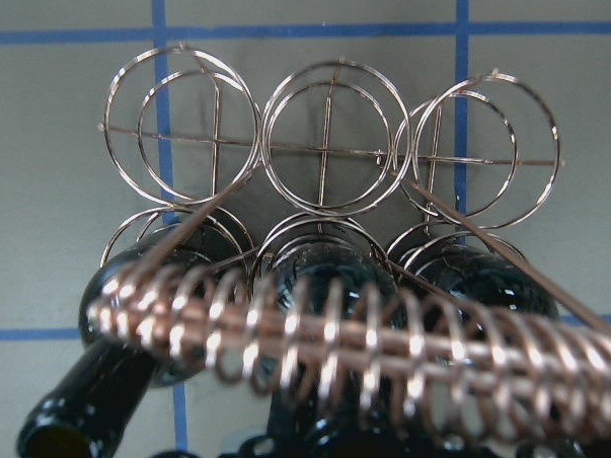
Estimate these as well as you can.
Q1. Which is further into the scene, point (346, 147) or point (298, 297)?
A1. Point (346, 147).

